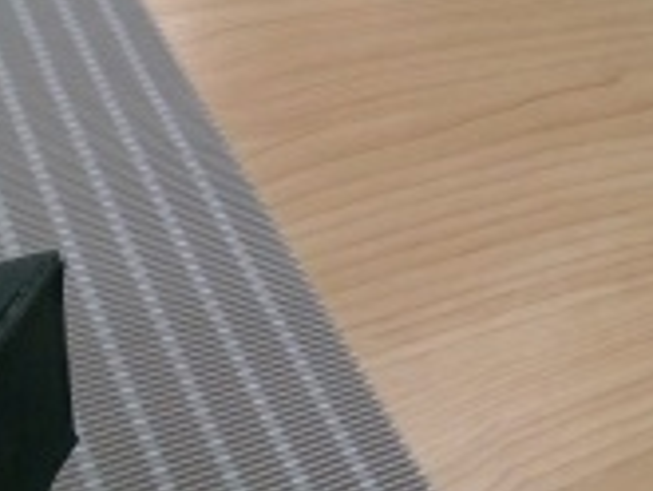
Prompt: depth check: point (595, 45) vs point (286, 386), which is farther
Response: Point (595, 45).

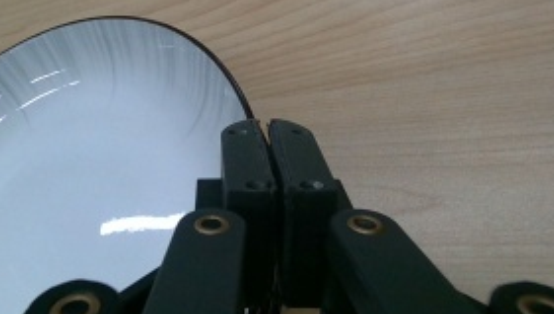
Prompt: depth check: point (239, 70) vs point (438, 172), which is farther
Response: Point (239, 70).

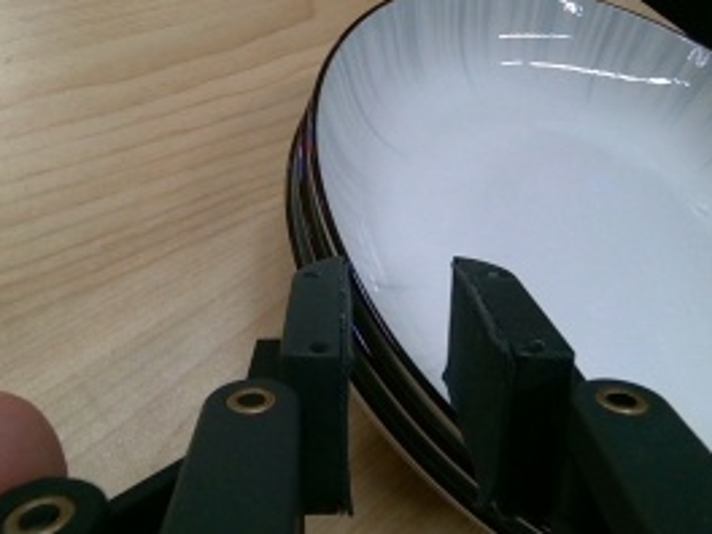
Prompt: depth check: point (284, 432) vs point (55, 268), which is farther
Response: Point (55, 268).

